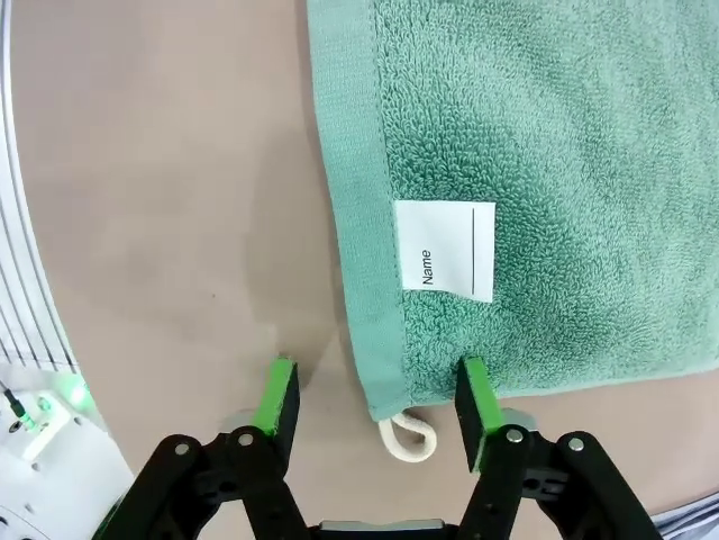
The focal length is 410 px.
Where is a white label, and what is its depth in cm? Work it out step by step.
Position in the image: (445, 236)
Edges: (399, 250), (493, 252)
Size in the image = √((493 - 399)² + (252 - 250)²) = 94 px
Physical size ≈ 3.0 cm
Depth = focal length · physical size / size in the image = 410 · 3.0 / 94 = 13.1 cm
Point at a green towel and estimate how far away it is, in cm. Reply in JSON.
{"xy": [567, 113], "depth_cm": 11.2}
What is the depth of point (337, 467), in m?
0.179
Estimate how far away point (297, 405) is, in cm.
13.9
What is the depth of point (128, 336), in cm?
15.2
